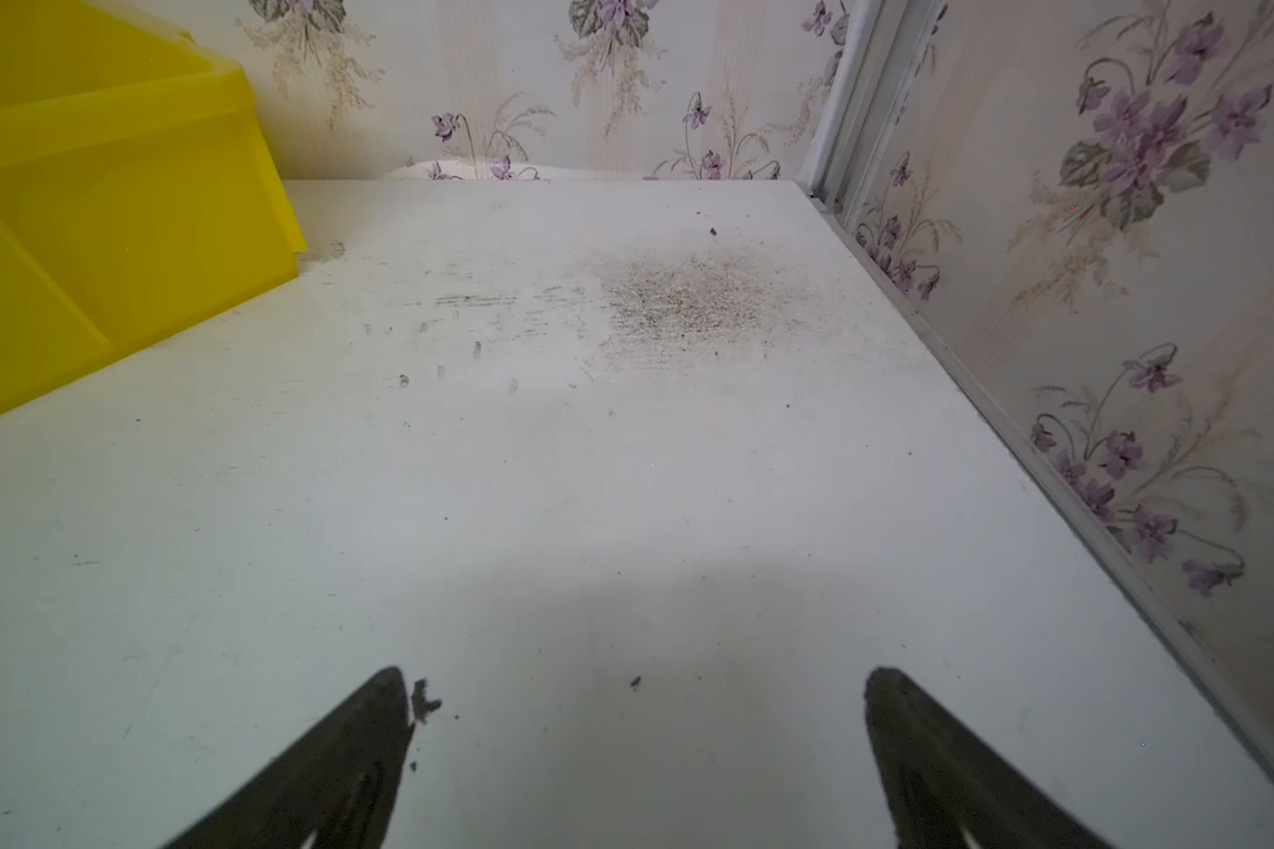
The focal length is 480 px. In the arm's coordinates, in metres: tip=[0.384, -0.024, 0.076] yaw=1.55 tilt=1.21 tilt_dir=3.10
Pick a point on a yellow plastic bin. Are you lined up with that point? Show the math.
Yellow plastic bin: at (122, 225)
Spot straight below the gripper: (615, 762)
Error right in the picture ≈ -0.223 m
Error up in the picture ≈ 0.175 m
Picture right, in the arm's axes = (cos(yaw), sin(yaw)) = (cos(1.55), sin(1.55)) = (0.021, 1.000)
Picture up, in the arm's axes = (-sin(yaw), cos(yaw)) = (-1.000, 0.021)
Move = error right × picture right + error up × picture up = -0.223 × (0.021, 1.000) + 0.175 × (-1.000, 0.021) = (-0.180, -0.219) m
Goal = tip + move = (0.384, -0.024) + (-0.180, -0.219) = (0.204, -0.243) m
Length of the move = √((-0.180)² + (-0.219)²) = 0.283 m
Lined up (within 0.02 m)? 0.283 ≥ 0.02, so no
